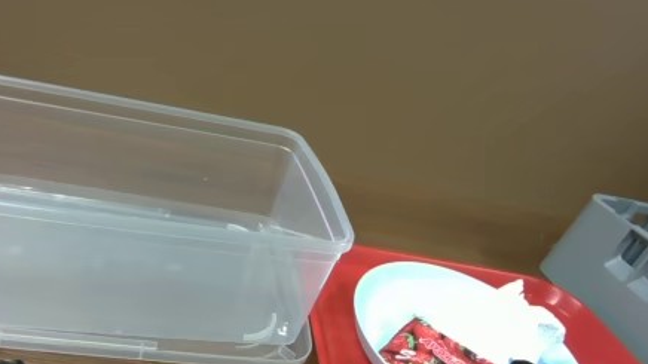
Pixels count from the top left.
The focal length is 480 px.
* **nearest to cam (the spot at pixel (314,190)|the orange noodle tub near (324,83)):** not in frame
* **depth of the spot at pixel (83,46):** 529 mm
* **tub in frame:** yes
